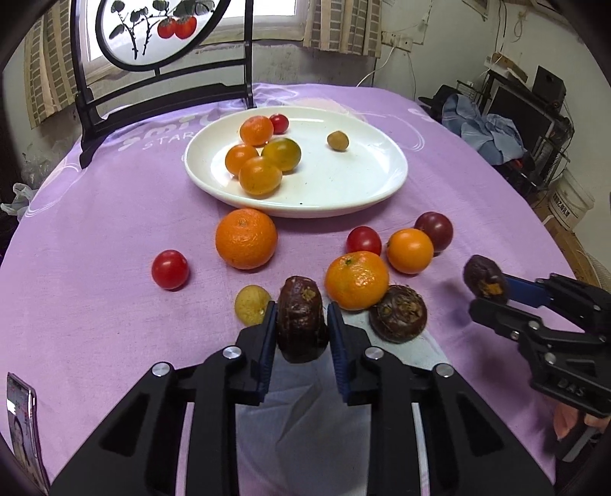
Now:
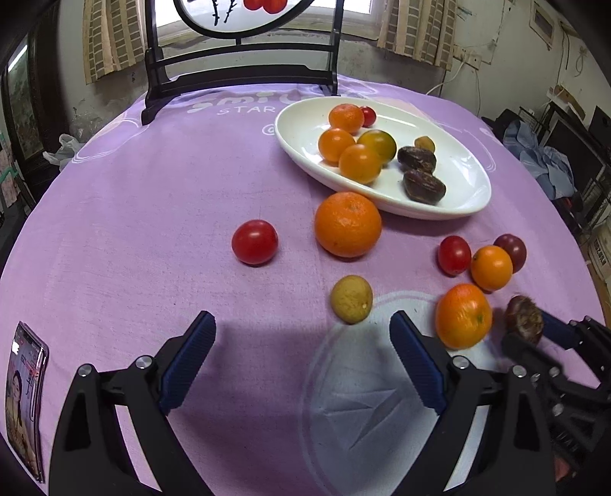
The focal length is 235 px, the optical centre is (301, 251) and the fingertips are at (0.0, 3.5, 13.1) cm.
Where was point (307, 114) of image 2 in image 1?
[220, 133]
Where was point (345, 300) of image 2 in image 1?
[243, 309]
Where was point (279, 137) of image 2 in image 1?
[186, 166]
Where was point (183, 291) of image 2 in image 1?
[123, 321]
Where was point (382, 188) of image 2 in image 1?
[285, 195]
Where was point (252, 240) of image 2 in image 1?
[166, 268]
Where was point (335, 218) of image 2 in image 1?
[226, 237]
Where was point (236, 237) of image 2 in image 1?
[154, 268]
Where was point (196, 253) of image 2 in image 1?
[128, 287]
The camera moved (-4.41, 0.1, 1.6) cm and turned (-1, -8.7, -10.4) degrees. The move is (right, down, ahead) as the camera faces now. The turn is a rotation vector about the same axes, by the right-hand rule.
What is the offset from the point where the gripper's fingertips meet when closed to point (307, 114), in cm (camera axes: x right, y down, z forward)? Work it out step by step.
In image 1: (220, 133)
Lens distortion: too large to triangulate
Depth ≈ 26.6 cm
Right of the camera ≈ 0.7 cm
Down from the camera ≈ -17.7 cm
From the fingertips = (right, down, depth) − fingertips = (0.7, -17.7, 26.6) − (0.0, 3.5, 13.1) = (0.7, -21.2, 13.5) cm
If I closed now, would that point be between the fingertips? no
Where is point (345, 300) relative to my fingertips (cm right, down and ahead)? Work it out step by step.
In image 1: (243, 309)
Lens distortion: small
Without the rotation = (243, 309) rotated by (1, 8.7, 10.4) degrees = (271, 295)
Parallax in x = 271 − 345 = -74 px
Pixels from centre = 271 − 301 = -30 px
Depth = (focal length × move right − pixels from centre × move ahead) / parallax = (235 × (-4.41) − (-30) × 1.6) / (-74) = (-1036.35 − (-48)) / (-74) = -988.35 / (-74) = 13.4 cm
Right of the camera = (x − centre x) × depth / focal length = (345 − 301) × 13.4 / 235 = 2.5 cm
Down from the camera = (y − centre y) × depth / focal length = (300 − 251) × 13.4 / 235 = 2.8 cm
From the fingertips = (right, down, depth) − fingertips = (2.5, 2.8, 13.4) − (0.0, 3.5, 13.1) = (2.5, -0.7, 0.3) cm
If I closed now, would that point be between the fingertips? maybe
